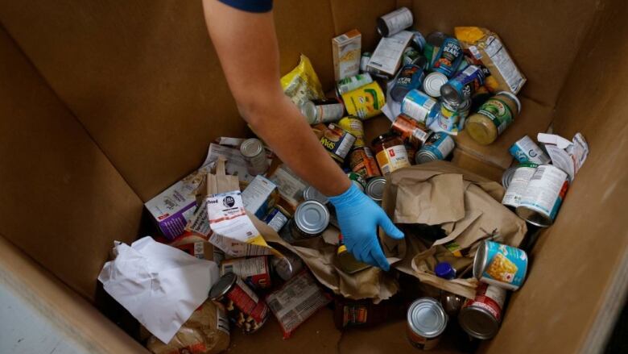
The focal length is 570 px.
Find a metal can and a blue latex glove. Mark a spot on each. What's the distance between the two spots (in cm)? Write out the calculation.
Metal can: pixel (543, 195), depth ≈ 103.1 cm
Blue latex glove: pixel (363, 226), depth ≈ 109.3 cm
Difference across the image ≈ 32.5 cm
Depth difference = 109.3 - 103.1 = 6.2 cm
Distance = sqrt(difference across the image^2 + depth difference^2) = sqrt(32.5^2 + 6.2^2) = 33.1 cm
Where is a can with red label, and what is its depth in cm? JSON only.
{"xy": [240, 302], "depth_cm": 114.8}
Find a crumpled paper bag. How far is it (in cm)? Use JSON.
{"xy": [449, 213], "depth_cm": 110.7}
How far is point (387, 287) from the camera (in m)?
1.154
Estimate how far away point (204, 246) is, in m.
1.218
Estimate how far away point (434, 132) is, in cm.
135.0
